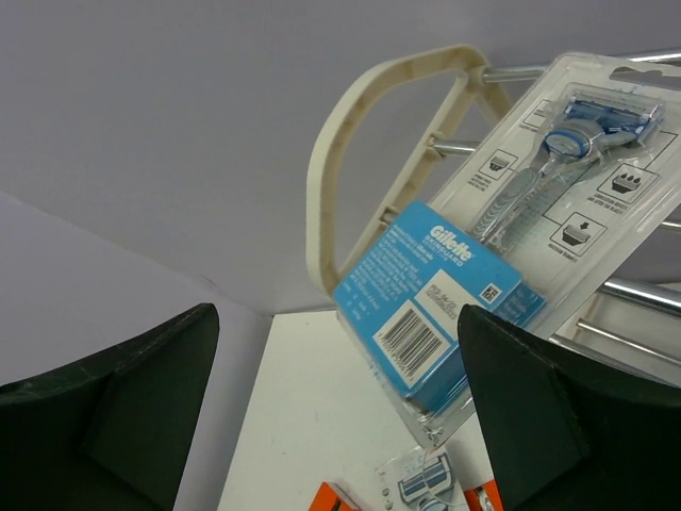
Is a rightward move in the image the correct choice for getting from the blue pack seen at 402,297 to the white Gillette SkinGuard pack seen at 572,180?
yes
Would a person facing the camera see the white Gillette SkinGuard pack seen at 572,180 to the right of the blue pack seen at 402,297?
no
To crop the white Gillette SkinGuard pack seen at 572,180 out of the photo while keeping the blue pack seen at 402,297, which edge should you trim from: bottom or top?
top
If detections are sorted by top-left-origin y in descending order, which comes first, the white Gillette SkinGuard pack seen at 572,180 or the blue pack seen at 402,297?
the blue pack
